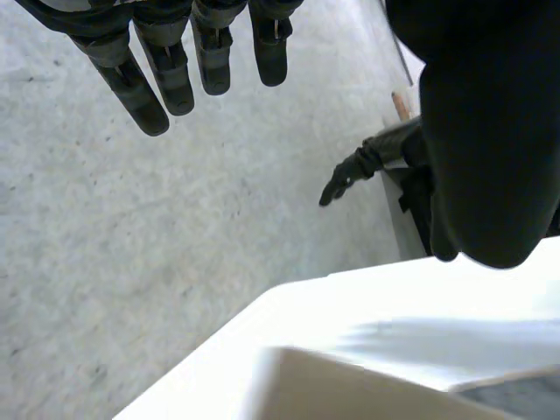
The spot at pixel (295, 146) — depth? 1104 millimetres
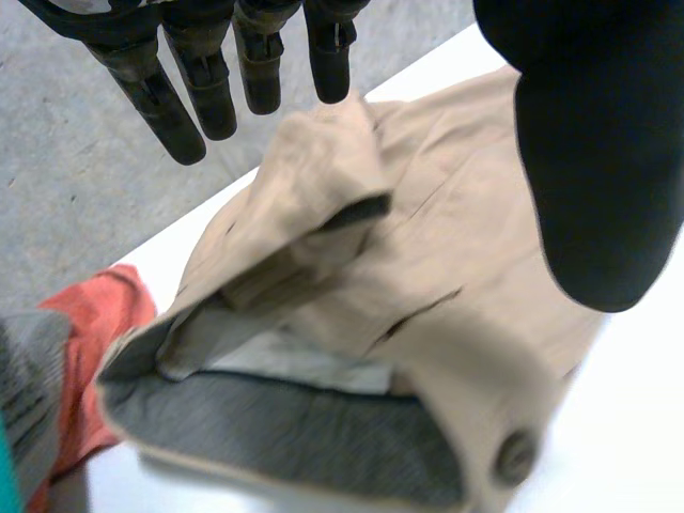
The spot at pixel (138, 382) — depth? 248 millimetres
